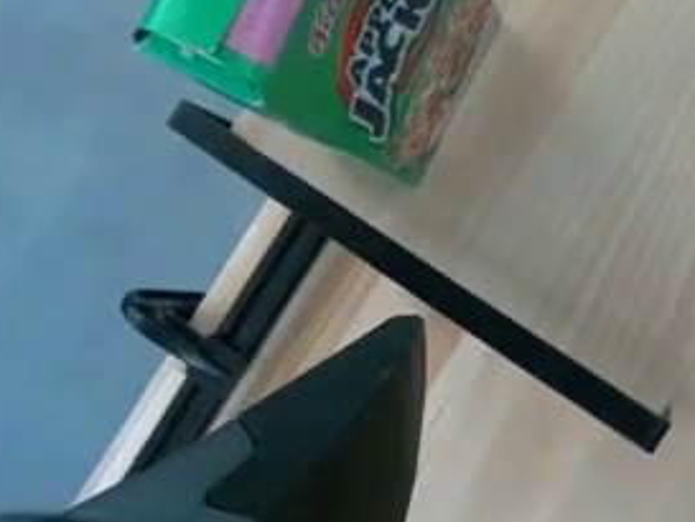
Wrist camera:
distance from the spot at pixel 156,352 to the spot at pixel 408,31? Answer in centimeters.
~137.0 centimeters
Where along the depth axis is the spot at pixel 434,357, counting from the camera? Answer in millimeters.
About 452 millimeters from the camera.
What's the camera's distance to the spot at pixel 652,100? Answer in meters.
The spot at pixel 652,100 sits about 0.275 meters away.
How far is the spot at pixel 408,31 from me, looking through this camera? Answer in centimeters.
Looks like 24.3 centimeters.
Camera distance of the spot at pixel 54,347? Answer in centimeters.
Depth: 164.1 centimeters.
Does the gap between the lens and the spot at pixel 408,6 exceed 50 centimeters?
Nope.
